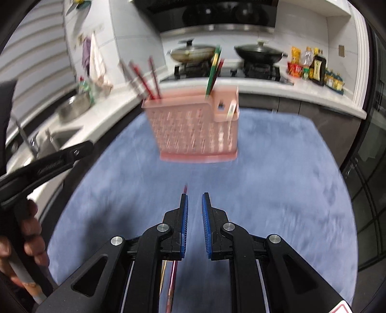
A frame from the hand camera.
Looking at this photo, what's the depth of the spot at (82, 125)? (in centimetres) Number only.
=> 50.5
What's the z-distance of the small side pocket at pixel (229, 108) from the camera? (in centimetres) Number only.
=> 30.2
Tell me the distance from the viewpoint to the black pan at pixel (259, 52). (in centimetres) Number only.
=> 59.1
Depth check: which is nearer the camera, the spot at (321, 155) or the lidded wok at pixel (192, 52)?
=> spot at (321, 155)
